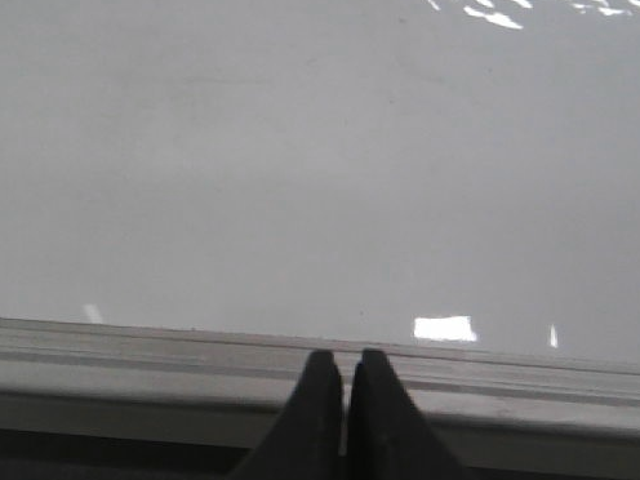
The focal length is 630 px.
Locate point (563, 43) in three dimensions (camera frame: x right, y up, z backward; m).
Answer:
(0.072, 0.058, -0.184)

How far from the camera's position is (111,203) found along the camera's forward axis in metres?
0.191

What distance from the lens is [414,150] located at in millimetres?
185

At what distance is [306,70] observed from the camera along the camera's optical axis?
189 millimetres

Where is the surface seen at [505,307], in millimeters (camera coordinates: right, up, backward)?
(53, -19, -180)

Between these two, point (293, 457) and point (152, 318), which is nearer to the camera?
point (293, 457)

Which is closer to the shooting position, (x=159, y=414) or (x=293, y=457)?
(x=293, y=457)

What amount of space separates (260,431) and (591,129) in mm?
129

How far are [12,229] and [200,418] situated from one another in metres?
0.079

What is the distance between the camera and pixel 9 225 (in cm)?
19.3

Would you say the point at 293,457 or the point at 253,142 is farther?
the point at 253,142

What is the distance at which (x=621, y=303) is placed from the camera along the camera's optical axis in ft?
0.582

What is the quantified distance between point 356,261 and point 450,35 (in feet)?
0.239

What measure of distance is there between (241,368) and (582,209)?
10.7cm

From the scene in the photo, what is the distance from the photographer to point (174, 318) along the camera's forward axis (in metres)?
0.186

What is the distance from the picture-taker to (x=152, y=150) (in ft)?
0.627

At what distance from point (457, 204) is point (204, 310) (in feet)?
0.261

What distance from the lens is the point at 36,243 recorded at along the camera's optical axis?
0.629 ft

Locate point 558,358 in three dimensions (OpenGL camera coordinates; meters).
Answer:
(0.067, -0.033, -0.177)

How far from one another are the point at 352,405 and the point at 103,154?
12.7 centimetres

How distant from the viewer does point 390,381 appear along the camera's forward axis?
0.327ft
